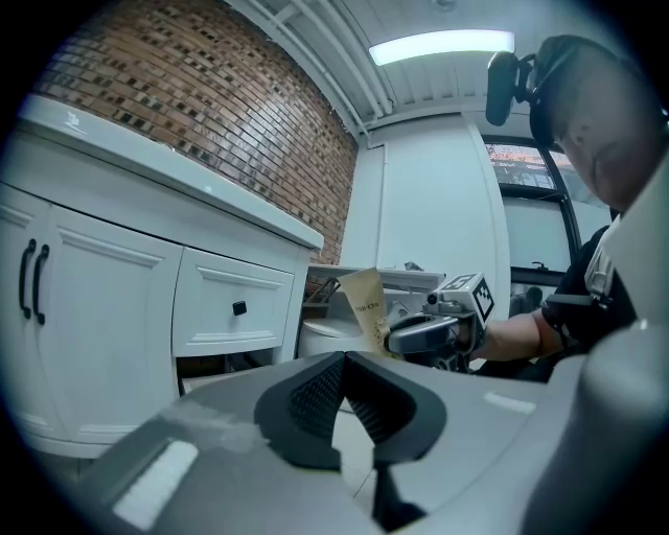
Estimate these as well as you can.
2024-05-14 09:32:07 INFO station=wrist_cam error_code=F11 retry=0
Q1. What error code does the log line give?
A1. The log line gives the error code F11.

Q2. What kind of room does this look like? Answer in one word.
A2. Bathroom

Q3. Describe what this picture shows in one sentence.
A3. A person wearing head-mounted gear holds a beige tube with a gripper device in a room with white cabinets and a brick wall, seen from just behind another gripper's black jaws.

Q4. Depth estimate for the spot at pixel (394, 261), please. Roughly is fine.
A4. Estimated at 119cm.

Q5. How far are the spot at pixel (394, 261) and the point at (366, 301) from each other? Roughly is fine.
A5. Around 111cm, point to point.

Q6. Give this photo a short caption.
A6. Gripper handling a beige tube

Q7. Which would the camera see as farther away: the spot at pixel (376, 207) or the point at (366, 301)?
A7. My answer is the spot at pixel (376, 207).

Q8. Out of the spot at pixel (234, 246) and the spot at pixel (317, 213), which is closer in?
A8. The spot at pixel (234, 246) is in front.

